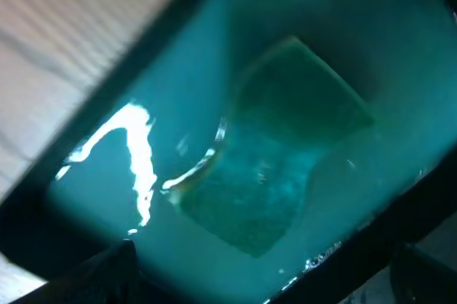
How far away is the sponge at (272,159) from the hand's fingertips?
That's about 3.4 inches.

